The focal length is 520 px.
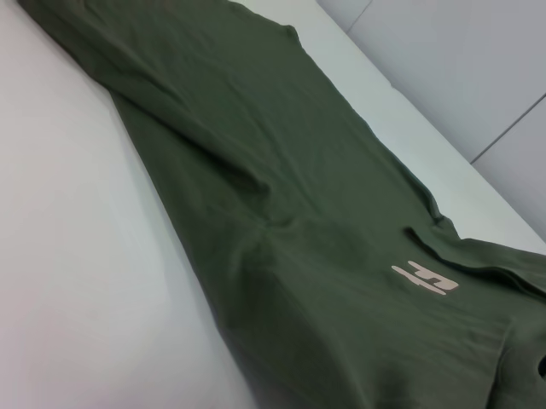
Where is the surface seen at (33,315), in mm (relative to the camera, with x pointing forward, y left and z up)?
(244, 109, -50)

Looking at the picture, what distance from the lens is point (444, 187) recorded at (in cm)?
75.1

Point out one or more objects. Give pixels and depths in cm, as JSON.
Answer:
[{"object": "lettering", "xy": [425, 278], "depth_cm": 48.3}, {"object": "shirt", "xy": [281, 196], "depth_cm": 42.8}]

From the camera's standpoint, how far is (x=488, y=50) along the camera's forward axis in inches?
38.45

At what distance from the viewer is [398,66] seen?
1.08m

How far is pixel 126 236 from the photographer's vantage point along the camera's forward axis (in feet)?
1.01

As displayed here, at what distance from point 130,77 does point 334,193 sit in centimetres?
21.3

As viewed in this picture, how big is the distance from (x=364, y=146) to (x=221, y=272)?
36.8cm

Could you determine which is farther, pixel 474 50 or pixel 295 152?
pixel 474 50

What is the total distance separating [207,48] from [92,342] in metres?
0.40

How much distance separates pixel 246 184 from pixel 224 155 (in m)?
0.03

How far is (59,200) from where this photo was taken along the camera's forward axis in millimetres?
293

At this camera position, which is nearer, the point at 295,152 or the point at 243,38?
the point at 295,152

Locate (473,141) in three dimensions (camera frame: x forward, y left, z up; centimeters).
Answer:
(100.1, -39.3, 12.9)

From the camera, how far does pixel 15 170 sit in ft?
0.95

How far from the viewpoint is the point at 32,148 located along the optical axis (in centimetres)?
30.8

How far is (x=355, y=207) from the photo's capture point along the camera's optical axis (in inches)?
19.90

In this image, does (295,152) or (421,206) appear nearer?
(295,152)
